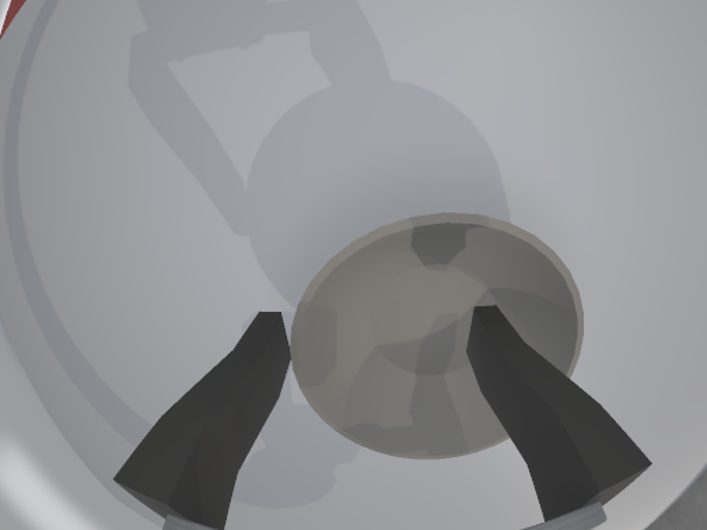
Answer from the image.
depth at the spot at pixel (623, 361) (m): 0.124
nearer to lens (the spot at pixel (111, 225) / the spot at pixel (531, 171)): spot at pixel (531, 171)
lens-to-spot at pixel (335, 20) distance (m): 0.099
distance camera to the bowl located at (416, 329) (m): 0.132
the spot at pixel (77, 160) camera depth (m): 0.143
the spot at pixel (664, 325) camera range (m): 0.112
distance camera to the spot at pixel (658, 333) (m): 0.114
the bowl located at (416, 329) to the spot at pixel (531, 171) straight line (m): 0.088
